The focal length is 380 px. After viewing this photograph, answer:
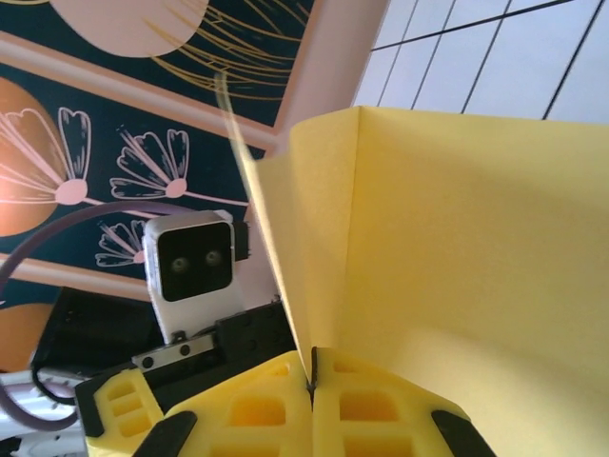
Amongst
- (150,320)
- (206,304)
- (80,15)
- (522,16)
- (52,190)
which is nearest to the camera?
(206,304)

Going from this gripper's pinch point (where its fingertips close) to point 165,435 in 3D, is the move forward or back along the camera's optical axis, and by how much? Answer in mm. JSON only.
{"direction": "back", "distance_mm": 36}

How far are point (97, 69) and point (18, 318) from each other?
0.452 meters

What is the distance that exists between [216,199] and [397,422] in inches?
26.19

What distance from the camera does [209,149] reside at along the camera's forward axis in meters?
0.667

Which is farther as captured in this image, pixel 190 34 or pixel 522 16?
pixel 190 34

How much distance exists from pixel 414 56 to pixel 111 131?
19.24 inches

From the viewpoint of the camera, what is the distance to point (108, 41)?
585mm

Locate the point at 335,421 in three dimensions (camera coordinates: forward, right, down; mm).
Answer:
(60, 5, 30)

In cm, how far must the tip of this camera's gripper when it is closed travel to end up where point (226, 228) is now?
12.5

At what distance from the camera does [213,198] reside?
2.278 ft

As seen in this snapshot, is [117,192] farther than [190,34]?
Yes

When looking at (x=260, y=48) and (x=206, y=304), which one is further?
(x=260, y=48)

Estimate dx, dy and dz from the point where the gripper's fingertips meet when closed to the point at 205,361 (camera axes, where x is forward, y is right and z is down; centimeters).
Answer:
(11.9, -5.8, 3.8)

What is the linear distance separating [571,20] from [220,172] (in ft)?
1.763

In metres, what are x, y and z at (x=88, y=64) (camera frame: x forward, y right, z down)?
(0.588, -0.342, -0.266)

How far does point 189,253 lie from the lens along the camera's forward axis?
197 millimetres

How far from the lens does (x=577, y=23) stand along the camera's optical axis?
0.915ft

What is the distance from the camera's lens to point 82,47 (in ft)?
1.901

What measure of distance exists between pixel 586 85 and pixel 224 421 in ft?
1.047

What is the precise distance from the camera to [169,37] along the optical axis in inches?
23.71

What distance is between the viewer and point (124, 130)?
62.7cm

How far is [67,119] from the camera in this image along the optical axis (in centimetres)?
60.3

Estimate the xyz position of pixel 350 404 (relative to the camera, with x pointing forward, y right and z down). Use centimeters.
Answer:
(7.0, 0.9, 3.2)

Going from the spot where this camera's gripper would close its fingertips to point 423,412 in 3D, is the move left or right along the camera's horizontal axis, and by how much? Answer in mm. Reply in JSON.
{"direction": "right", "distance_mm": 18}

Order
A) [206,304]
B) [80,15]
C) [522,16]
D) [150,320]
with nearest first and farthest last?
[206,304] → [150,320] → [522,16] → [80,15]

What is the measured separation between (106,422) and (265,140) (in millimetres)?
594
